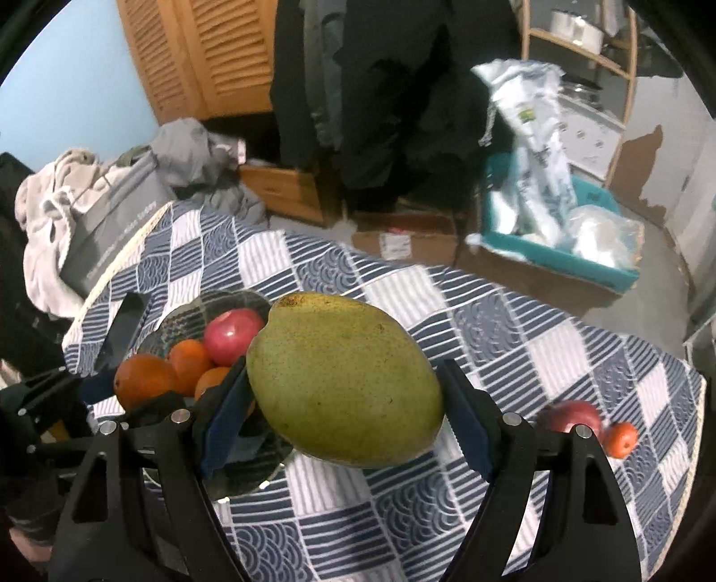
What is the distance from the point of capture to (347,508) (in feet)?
0.605

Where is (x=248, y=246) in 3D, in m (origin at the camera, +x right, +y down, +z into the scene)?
(-0.142, -0.064, 0.383)

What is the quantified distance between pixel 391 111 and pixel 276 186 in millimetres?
529

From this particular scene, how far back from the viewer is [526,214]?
41.7 centimetres

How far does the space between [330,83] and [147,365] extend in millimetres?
513

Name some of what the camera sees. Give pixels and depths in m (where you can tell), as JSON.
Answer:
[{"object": "green mango", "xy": [345, 381], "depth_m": 0.084}, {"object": "small tangerine", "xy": [620, 439]}]

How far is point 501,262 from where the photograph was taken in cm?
42.6

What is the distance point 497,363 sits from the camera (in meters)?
0.258

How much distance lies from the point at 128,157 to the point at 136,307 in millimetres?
460

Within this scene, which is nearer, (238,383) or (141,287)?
(238,383)

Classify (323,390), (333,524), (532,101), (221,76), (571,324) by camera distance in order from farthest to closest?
1. (221,76)
2. (532,101)
3. (571,324)
4. (333,524)
5. (323,390)

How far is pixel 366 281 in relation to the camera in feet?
1.044

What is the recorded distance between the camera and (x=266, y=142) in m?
0.859

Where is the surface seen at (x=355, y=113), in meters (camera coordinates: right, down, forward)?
(0.016, -0.309, 0.414)

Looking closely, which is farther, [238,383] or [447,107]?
[447,107]

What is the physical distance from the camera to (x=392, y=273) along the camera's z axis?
0.316 m

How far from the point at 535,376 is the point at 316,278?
289 millimetres

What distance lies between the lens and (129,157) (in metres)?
0.491
